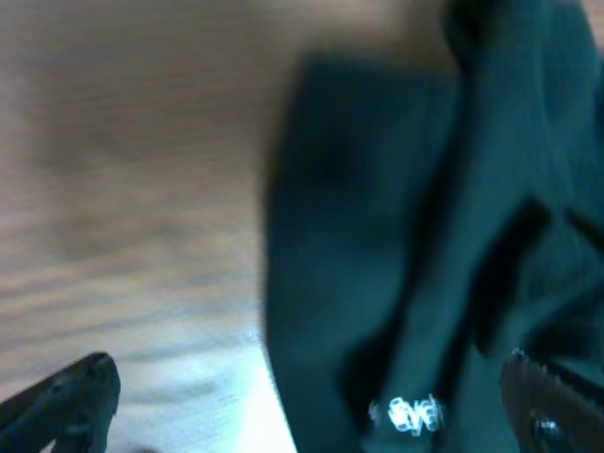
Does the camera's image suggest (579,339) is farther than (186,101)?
Yes

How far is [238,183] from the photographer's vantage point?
17.3 cm

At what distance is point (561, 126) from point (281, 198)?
140mm

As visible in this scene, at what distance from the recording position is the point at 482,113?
0.180 m

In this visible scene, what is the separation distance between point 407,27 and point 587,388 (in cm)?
16.4

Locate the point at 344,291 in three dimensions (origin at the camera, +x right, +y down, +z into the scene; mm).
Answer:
(18, 28, 178)

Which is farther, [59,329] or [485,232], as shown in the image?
[485,232]

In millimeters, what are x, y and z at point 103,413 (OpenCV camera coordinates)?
(-44, 41, 90)

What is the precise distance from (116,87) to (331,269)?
0.114m

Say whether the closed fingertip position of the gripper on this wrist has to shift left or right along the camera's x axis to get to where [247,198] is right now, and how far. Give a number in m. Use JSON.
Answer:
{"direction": "left", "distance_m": 0.024}

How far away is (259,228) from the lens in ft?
0.577

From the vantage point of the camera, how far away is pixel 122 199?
16.5 centimetres

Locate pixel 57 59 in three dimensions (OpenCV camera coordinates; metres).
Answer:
(-0.094, -0.064, 0.158)

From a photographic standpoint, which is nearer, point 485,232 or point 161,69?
point 161,69

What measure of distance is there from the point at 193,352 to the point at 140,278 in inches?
1.50

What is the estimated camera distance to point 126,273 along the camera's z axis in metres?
0.166

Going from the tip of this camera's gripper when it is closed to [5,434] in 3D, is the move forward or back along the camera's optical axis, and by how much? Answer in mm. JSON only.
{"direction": "back", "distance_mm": 33}

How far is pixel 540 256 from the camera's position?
0.636 ft

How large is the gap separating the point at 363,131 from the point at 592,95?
11.9 centimetres

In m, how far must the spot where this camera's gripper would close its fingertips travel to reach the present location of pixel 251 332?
0.086

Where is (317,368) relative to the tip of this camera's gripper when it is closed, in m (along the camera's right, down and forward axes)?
(0.006, 0.029, 0.086)

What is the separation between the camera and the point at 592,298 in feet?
0.658

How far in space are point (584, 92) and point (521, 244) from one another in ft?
0.263

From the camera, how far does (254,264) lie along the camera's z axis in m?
0.176

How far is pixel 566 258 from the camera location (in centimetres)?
19.7
